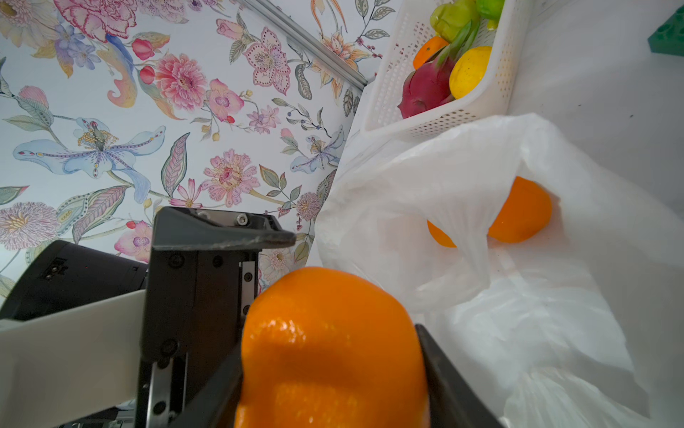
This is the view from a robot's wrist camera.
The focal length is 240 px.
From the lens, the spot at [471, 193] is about 122 millimetres away.
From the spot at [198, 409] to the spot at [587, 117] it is 407 millimetres.
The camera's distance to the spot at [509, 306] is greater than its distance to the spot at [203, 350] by 139 millimetres.
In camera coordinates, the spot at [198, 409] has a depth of 65 millimetres.
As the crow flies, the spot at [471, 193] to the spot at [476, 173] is 12 millimetres.
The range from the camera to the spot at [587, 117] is 268 millimetres.
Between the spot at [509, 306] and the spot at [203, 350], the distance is 302 millimetres.
